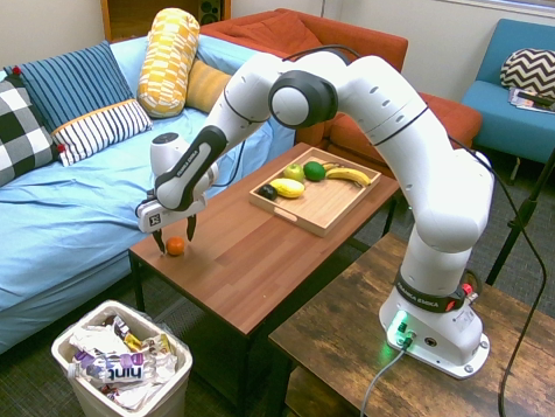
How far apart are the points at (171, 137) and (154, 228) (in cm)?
25.8
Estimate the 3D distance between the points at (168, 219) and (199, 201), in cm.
10.1
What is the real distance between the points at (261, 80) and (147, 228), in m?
0.531
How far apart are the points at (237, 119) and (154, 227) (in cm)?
43.0
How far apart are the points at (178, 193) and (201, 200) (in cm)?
24.5
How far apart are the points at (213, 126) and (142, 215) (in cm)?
36.3
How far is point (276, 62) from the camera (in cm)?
88.2
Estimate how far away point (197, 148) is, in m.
0.975
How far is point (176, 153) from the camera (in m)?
1.123
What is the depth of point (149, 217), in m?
1.207
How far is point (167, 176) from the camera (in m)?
1.041
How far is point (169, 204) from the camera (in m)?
1.062
